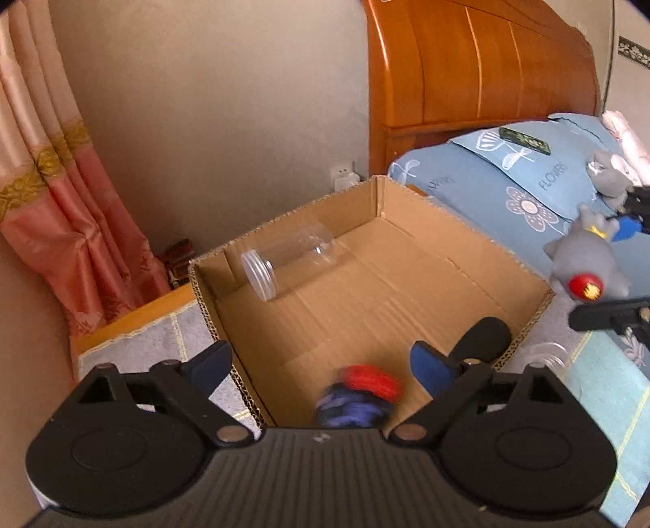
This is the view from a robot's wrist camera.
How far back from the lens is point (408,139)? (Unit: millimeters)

Approximately 743 millimeters.

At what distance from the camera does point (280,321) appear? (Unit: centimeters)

I'd estimate 29.2 centimeters.

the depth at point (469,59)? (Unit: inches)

Close to 25.9 inches.

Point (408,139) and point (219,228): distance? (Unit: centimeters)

Close to 61.3 centimeters.

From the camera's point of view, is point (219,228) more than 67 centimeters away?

Yes.

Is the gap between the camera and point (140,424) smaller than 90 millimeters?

Yes.

